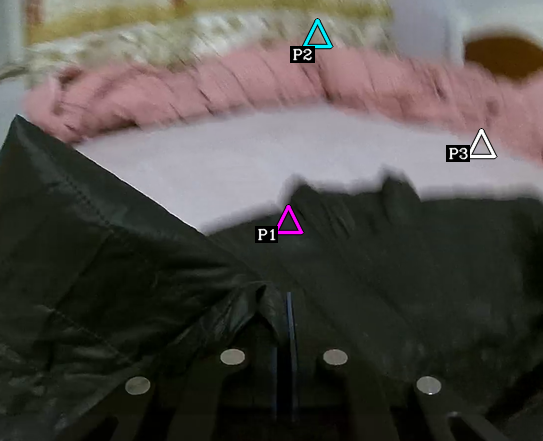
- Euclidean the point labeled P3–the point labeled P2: 779 millimetres
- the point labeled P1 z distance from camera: 311 millimetres
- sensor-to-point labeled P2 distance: 1046 millimetres
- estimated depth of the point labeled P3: 634 millimetres
